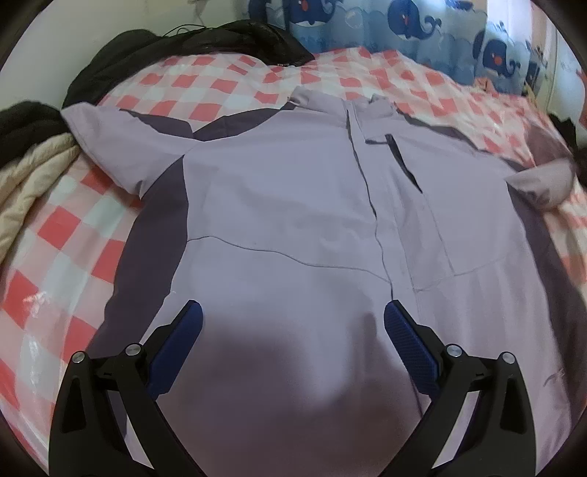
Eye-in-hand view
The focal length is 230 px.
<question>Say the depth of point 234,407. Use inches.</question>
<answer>Its depth is about 4.1 in.</answer>
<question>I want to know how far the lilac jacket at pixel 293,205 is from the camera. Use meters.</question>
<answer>The lilac jacket at pixel 293,205 sits about 0.198 m away.</answer>
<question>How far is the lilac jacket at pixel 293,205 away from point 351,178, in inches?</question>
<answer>About 3.4 in, straight-line.</answer>
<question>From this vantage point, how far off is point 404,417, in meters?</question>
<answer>I'd estimate 0.097 m.</answer>
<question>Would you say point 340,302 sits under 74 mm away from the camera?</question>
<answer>nope</answer>
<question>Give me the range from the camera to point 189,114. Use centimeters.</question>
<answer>Estimated at 37.7 cm.</answer>
